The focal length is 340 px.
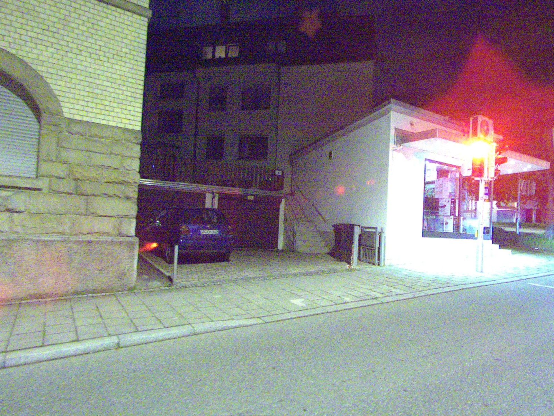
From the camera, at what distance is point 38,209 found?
5.00 metres

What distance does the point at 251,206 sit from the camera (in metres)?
13.6

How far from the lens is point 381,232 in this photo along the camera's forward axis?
9359mm

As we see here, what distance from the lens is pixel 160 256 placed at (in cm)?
909

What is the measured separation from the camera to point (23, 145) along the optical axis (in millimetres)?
5085

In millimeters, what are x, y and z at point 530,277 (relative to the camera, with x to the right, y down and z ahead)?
(6043, 1587, 8415)

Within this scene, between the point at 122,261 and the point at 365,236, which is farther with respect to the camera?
the point at 365,236

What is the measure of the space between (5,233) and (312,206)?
10.8m

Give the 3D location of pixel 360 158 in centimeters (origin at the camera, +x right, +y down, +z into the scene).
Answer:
(256, -145, 1066)

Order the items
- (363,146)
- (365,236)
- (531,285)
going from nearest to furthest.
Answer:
(531,285)
(365,236)
(363,146)

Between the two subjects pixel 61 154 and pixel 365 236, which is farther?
pixel 365 236

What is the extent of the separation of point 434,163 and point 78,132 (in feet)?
35.1

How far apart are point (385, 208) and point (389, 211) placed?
0.59 feet

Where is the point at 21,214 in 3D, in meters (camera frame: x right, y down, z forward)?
(-3.79, 0.10, 4.90)

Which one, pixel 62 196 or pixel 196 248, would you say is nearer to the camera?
pixel 62 196

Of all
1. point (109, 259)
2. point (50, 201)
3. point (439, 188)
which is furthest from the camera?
point (439, 188)

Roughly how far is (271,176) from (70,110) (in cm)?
952

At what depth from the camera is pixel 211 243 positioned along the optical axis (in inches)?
328

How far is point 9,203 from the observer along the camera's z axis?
4781mm

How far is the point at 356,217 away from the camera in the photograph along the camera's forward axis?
35.1 feet

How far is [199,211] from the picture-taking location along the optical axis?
831 cm

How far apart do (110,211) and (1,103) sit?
2.16 metres

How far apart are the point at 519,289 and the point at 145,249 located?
30.6ft
